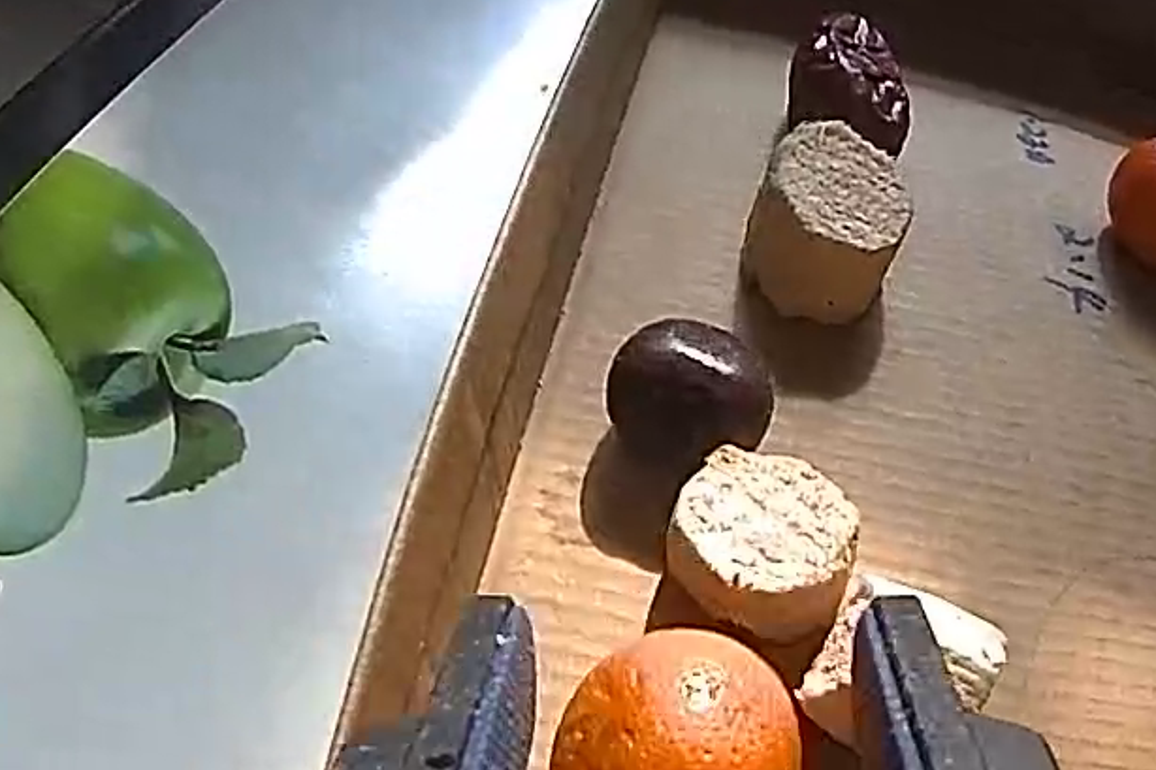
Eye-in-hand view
How long do you think the beige chunk at pixel (831,217) is? Measure in cm. Number only.
3.6
Edge to edge, how wide is the beige chunk at pixel (831,217)? Measure in cm. Number only.
2.6
Need the closer of the orange at pixel (674,744) and the beige chunk at pixel (831,217) to the camera.
orange
